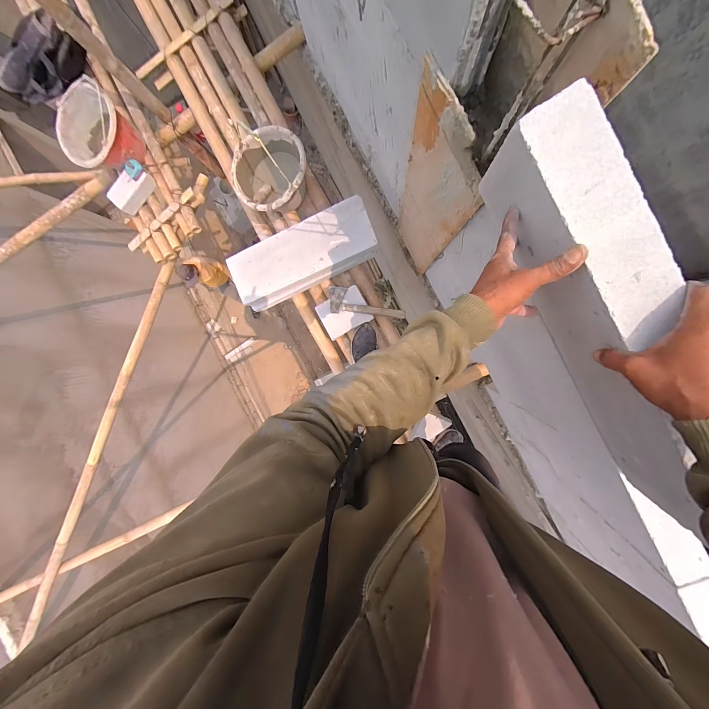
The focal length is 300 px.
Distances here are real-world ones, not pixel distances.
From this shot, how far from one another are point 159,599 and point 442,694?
13.5 cm

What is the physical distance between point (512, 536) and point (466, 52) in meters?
0.604

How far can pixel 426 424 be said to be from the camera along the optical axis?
1264 mm

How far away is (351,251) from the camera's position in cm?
114.5

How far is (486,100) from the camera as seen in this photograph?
524mm

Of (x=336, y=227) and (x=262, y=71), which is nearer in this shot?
(x=336, y=227)

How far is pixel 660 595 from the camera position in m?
0.643

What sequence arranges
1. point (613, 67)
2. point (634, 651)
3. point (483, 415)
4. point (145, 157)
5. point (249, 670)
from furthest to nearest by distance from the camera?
point (483, 415) > point (145, 157) > point (613, 67) > point (634, 651) > point (249, 670)

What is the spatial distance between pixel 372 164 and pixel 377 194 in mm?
139

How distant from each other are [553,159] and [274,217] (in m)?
1.231

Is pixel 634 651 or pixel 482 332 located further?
pixel 482 332

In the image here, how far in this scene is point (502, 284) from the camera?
357 millimetres

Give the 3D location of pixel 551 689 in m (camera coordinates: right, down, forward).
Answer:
(0.090, 0.152, 0.135)

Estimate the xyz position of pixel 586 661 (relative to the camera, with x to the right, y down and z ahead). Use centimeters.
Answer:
(11.8, 15.6, 15.1)

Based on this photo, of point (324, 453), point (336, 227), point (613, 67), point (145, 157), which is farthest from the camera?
point (145, 157)

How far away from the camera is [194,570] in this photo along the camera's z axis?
147 millimetres

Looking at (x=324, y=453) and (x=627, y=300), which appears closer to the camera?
(x=324, y=453)

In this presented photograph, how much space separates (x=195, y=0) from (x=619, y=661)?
2.226m

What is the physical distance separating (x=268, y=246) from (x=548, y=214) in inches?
41.59

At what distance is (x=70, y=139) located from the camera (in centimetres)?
127.4

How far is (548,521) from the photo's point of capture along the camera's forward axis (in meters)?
1.428

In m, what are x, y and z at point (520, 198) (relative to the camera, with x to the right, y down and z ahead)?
(0.222, -0.210, 0.400)

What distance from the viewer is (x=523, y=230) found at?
1.436ft
